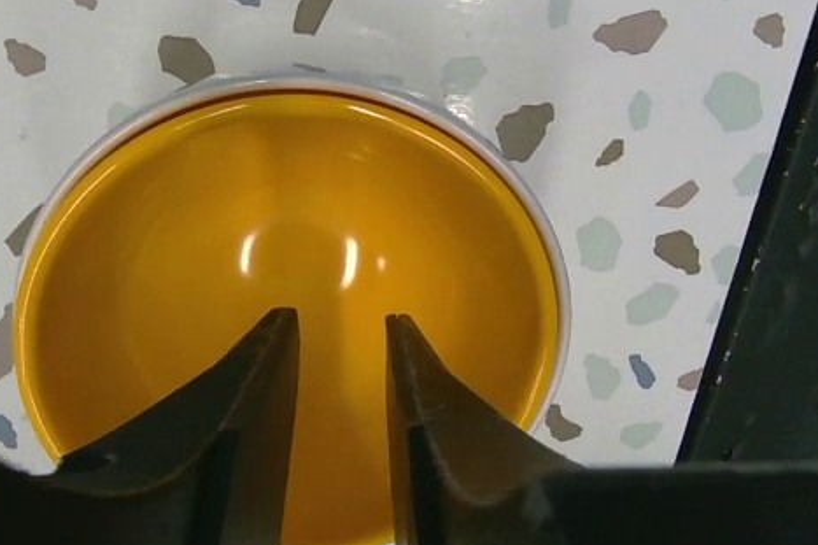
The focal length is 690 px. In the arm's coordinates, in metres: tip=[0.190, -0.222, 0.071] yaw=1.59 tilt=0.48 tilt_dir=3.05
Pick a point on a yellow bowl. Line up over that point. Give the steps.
Yellow bowl: at (330, 205)
Where the gripper would land: (338, 254)
Offset right in the picture ≈ -0.002 m
Offset up in the picture ≈ 0.014 m
Picture right, in the arm's axes = (cos(yaw), sin(yaw)) = (cos(1.59), sin(1.59)) = (-0.019, 1.000)
Picture up, in the arm's axes = (-sin(yaw), cos(yaw)) = (-1.000, -0.019)
Move = offset right × picture right + offset up × picture up = -0.002 × (-0.019, 1.000) + 0.014 × (-1.000, -0.019) = (-0.014, -0.002) m
Target = tip + move = (0.190, -0.222) + (-0.014, -0.002) = (0.176, -0.224) m
Length of the move = √((-0.014)² + (-0.002)²) = 0.014 m
Lined up before moving (within 0.02 m)? 0.014 < 0.02, so yes
